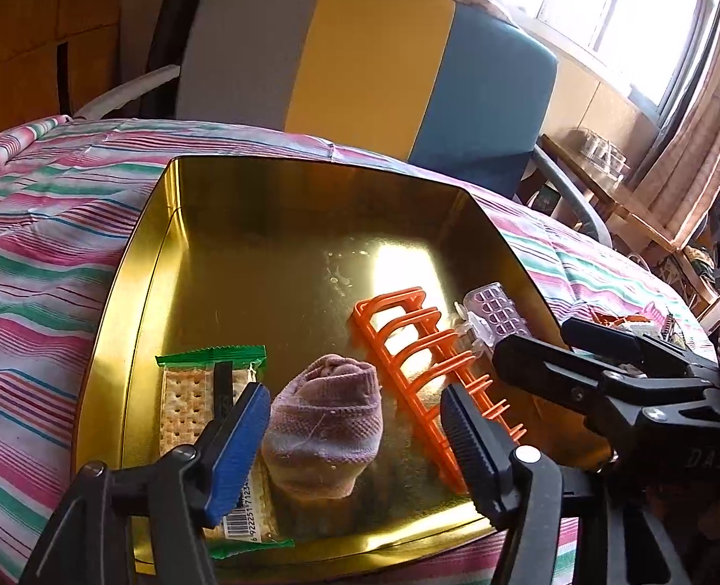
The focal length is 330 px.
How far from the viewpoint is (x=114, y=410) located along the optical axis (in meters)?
0.125

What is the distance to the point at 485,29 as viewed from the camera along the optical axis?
26.93 inches

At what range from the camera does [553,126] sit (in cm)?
109.8

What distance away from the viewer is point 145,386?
0.153 m

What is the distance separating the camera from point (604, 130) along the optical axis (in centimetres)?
105.6

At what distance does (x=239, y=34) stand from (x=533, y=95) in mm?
887

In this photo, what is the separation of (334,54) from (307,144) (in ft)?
1.871

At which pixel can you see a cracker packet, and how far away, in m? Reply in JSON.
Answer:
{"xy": [189, 397], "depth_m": 0.139}

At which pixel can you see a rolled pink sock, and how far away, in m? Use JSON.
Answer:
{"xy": [324, 429], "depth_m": 0.125}

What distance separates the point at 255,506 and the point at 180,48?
45.67 inches

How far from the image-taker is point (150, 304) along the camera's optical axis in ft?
0.618

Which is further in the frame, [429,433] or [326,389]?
[429,433]

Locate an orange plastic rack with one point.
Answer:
(426, 359)

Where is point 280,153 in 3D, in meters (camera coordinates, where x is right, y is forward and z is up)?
(-0.095, 0.367, 0.168)

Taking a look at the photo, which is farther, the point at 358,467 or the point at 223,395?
the point at 223,395

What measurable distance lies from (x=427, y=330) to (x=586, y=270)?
1.146 feet

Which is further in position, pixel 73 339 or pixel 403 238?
pixel 403 238

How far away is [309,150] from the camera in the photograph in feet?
1.285

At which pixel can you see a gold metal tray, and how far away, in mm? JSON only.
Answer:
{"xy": [146, 268], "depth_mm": 190}

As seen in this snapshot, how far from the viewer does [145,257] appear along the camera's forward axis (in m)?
0.187

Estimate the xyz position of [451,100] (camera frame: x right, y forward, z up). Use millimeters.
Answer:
(261, 806, 547)

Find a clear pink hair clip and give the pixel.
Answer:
(491,314)
